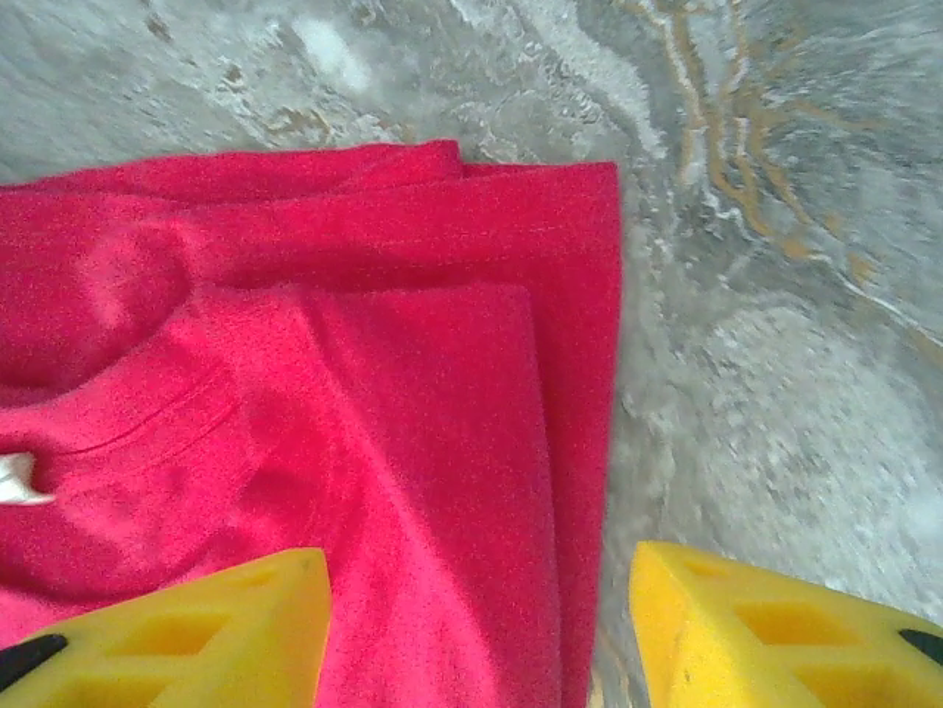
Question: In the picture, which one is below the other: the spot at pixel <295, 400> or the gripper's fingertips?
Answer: The gripper's fingertips appear below the spot at pixel <295, 400> in the picture.

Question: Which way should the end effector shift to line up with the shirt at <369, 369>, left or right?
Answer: Pretty sure it's left.

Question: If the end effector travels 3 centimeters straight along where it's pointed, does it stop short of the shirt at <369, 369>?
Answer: yes

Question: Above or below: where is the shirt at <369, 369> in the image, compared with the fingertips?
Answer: The shirt at <369, 369> appears above the fingertips in the image.

